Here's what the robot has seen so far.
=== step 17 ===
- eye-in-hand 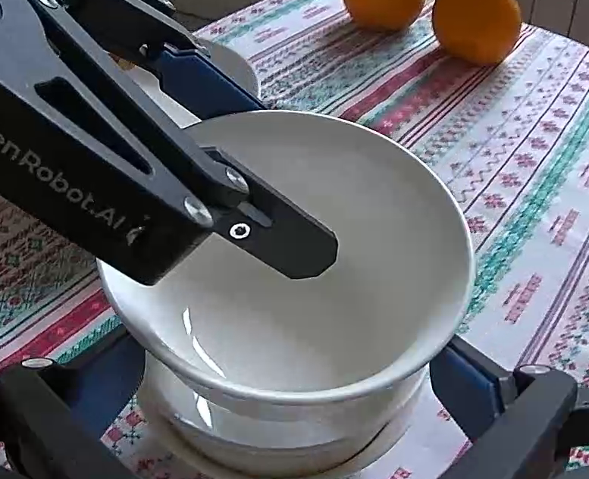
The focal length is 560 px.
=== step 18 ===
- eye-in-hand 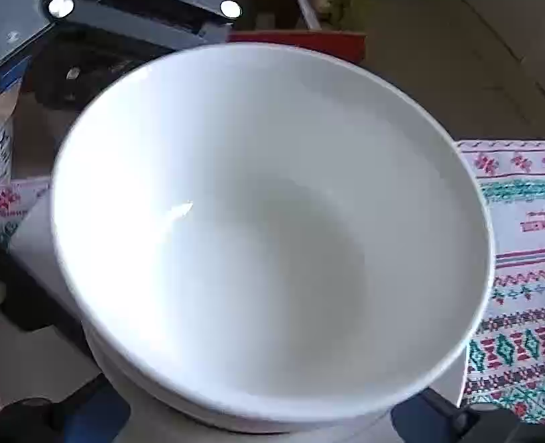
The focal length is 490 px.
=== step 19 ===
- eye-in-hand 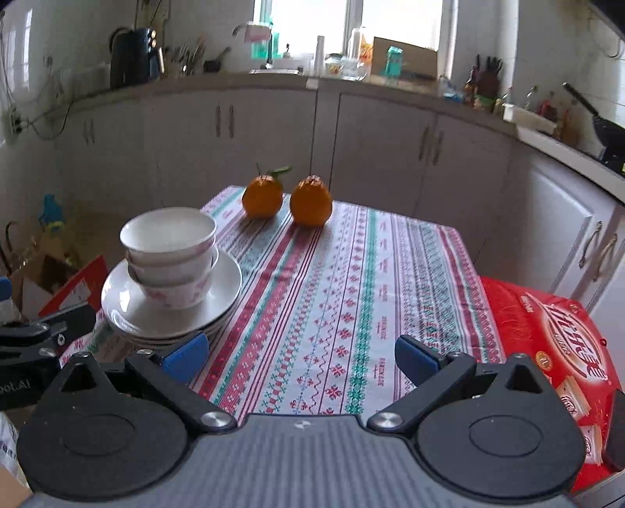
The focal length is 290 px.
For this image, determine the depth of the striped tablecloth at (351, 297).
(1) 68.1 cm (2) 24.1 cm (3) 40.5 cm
(3)
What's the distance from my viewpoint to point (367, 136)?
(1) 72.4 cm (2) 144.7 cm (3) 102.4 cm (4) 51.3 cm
(3)
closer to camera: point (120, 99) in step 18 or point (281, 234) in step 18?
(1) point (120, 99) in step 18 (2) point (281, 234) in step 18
(1)
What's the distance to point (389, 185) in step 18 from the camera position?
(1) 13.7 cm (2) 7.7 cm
(1)
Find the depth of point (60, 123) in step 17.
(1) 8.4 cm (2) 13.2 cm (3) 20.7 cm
(1)
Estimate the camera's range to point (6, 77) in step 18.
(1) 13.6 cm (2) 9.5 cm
(1)
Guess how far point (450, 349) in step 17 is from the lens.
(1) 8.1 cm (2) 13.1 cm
(2)
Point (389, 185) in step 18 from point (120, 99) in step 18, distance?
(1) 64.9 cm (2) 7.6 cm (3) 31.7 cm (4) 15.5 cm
(2)
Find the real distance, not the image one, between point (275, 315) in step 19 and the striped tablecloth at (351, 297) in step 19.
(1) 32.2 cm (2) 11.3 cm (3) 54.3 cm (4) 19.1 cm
(2)
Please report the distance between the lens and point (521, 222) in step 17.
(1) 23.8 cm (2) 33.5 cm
(2)
